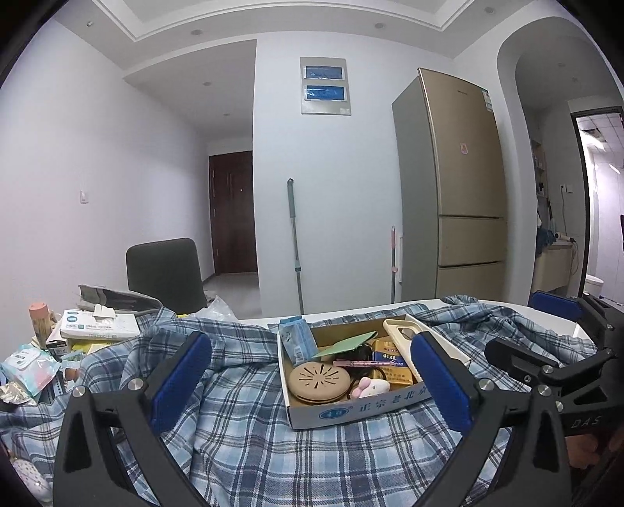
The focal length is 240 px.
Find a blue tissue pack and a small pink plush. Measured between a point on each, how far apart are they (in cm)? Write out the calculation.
Blue tissue pack: at (297, 339), depth ~ 33.8 cm
Small pink plush: at (371, 388), depth ~ 23.9 cm
Gap across the image ~ 9.3 cm
Depth gap = 33.8 - 23.9 = 9.9 cm
Distance = sqrt(gap across the image**2 + depth gap**2) = sqrt(9.3**2 + 9.9**2) = 13.6 cm
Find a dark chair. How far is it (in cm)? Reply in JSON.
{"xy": [163, 273], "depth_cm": 89.5}
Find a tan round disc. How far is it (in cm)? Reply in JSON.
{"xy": [319, 382], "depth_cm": 28.1}
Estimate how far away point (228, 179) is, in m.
3.806
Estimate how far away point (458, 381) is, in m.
0.066
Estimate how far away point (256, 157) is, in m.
1.359
